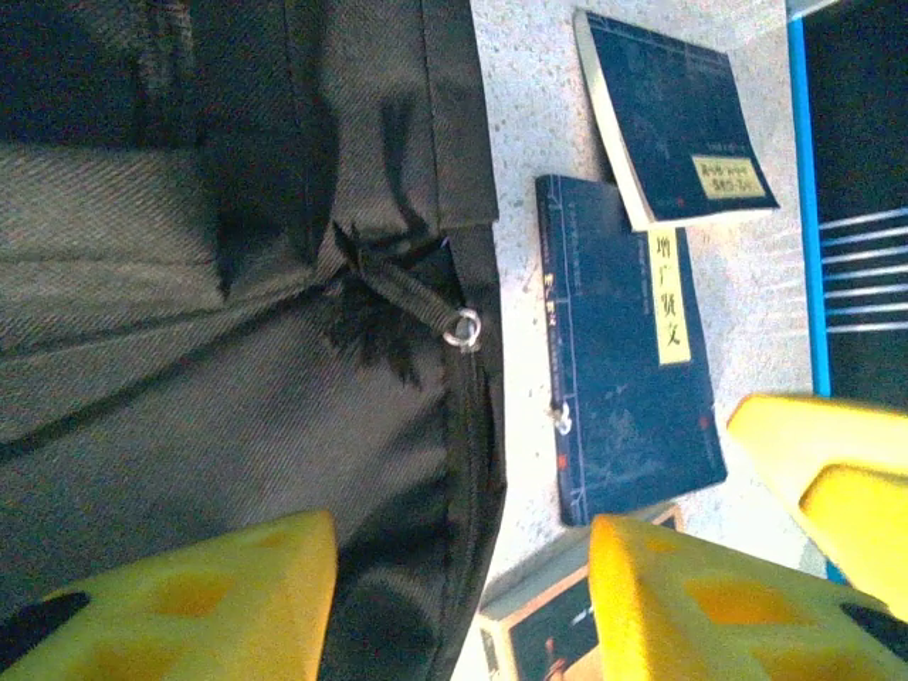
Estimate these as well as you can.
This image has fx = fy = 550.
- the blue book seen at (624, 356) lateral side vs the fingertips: right
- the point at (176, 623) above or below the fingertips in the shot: below
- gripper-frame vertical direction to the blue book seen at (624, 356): down
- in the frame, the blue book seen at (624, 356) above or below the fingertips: above
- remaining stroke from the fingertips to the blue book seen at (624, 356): 0.208 m
